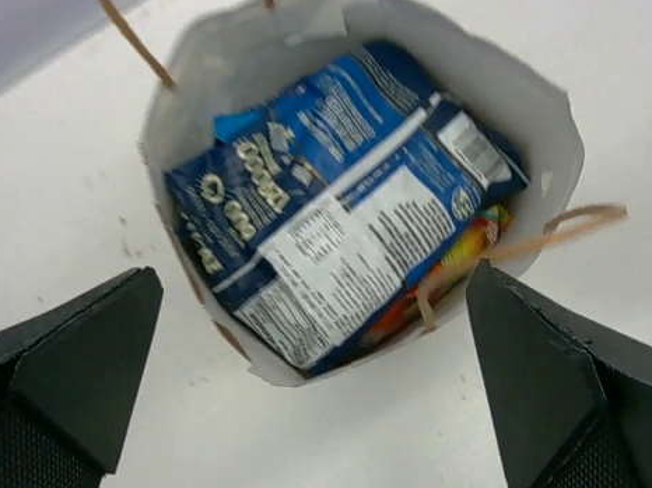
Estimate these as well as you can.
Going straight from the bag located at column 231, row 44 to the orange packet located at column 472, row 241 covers 0.181 metres.
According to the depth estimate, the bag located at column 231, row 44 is 0.304 metres from the camera.
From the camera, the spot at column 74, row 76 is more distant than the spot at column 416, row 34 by 0.267 metres.
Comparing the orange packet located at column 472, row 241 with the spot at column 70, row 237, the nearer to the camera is the orange packet located at column 472, row 241.
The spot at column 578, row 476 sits 0.087 metres from the camera.
